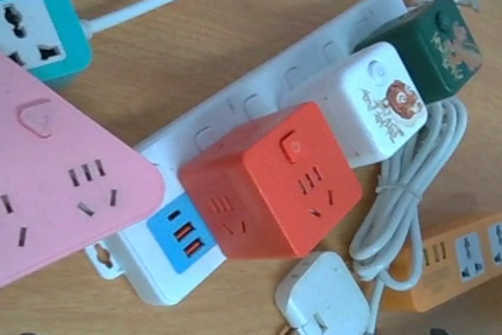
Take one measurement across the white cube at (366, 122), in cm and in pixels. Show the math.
Real size ≈ 5.9 cm
Endpoints: (334, 66), (387, 158)
Apparent size = √((387 − 334)² + (158 − 66)²) = 106 px
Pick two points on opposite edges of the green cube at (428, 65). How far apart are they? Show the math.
Real size ≈ 6.0 cm
Endpoints: (401, 16), (445, 97)
Apparent size = √((445 − 401)² + (97 − 16)²) = 92 px
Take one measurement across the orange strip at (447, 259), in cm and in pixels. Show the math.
Real size ≈ 5.5 cm
Endpoints: (433, 229), (463, 292)
Apparent size = √((463 − 433)² + (292 − 229)²) = 70 px
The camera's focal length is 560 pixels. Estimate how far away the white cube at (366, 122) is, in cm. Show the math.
Depth = focal length × real size ÷ apparent size = 560 × 5.9 ÷ 106 = 31.2 cm
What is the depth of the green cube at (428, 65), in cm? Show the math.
Depth = focal length × real size ÷ apparent size = 560 × 6.0 ÷ 92 = 36.5 cm
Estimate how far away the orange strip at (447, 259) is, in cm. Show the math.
Depth = focal length × real size ÷ apparent size = 560 × 5.5 ÷ 70 = 44.0 cm
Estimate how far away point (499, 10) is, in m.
0.587
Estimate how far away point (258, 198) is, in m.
0.257
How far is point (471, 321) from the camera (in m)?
0.477
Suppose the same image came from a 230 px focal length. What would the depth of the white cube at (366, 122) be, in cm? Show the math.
Depth = focal length × real size ÷ apparent size = 230 × 5.9 ÷ 106 = 12.8 cm
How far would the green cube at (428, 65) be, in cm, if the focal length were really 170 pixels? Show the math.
Depth = focal length × real size ÷ apparent size = 170 × 6.0 ÷ 92 = 11.1 cm
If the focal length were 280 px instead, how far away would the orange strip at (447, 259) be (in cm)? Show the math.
Depth = focal length × real size ÷ apparent size = 280 × 5.5 ÷ 70 = 22.0 cm
